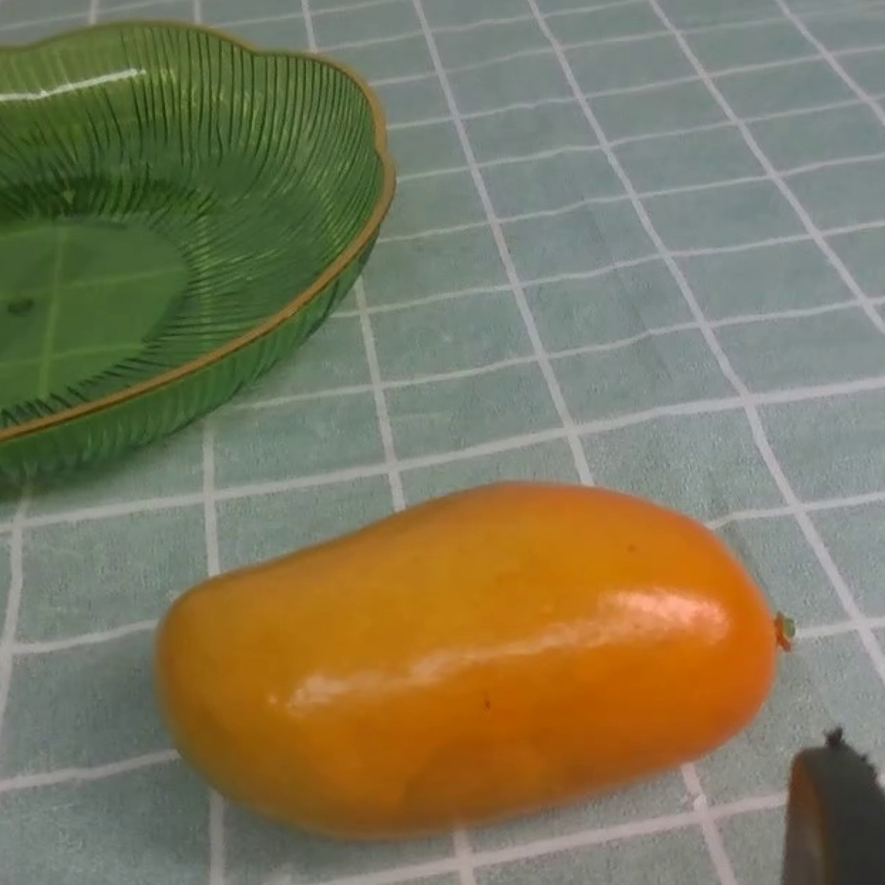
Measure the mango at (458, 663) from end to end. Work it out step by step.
Real size ≈ 11.1 cm
Edge pixels: (177, 748), (748, 577)
Size in the image = √((748 - 177)² + (748 - 577)²) = 596 px
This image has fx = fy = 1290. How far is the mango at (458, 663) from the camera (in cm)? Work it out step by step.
Depth = focal length · real size / size in the image = 1290 · 11.1 / 596 = 24.0 cm
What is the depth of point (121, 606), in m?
0.31
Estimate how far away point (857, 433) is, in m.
0.33
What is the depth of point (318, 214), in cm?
42.1
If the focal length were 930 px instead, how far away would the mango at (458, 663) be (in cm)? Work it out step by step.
Depth = focal length · real size / size in the image = 930 · 11.1 / 596 = 17.3 cm
